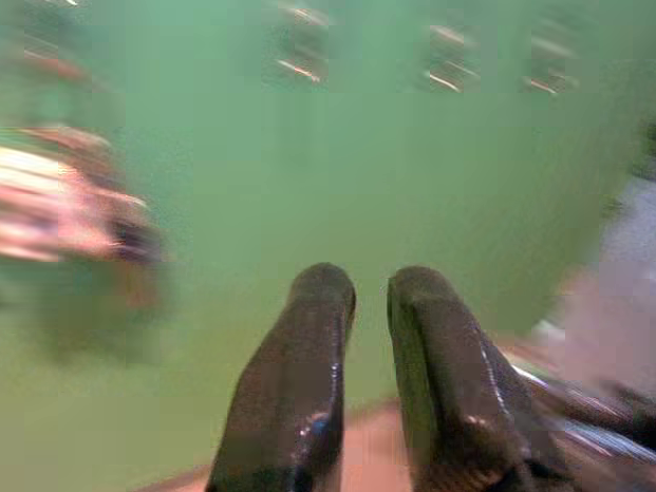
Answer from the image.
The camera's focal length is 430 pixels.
Between the spot at pixel [343, 23] and the spot at pixel [333, 370], the more distant from the lens is the spot at pixel [343, 23].
Measured from the camera, the spot at pixel [257, 231] is 0.239 meters away.
The depth of the spot at pixel [116, 203] is 0.173 meters.
The z-distance from the camera to the spot at pixel [102, 346] is 0.229 meters.
The spot at pixel [401, 380] is at a depth of 0.077 meters.
From the lens, the spot at pixel [506, 400] is about 0.060 meters away.
